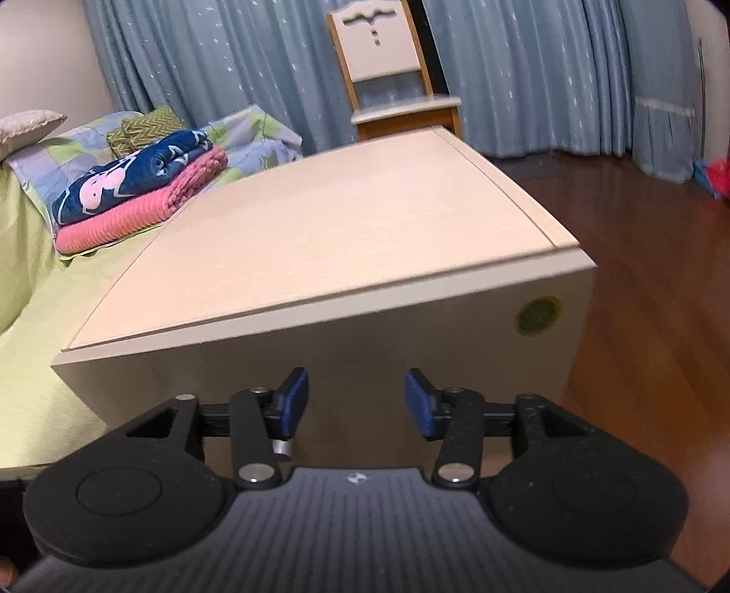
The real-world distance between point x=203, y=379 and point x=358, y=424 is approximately 4.2 inches.
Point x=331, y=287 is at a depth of 7.1 inches.
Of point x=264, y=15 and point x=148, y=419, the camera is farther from point x=264, y=15.
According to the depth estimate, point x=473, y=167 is 10.8 inches from the camera.
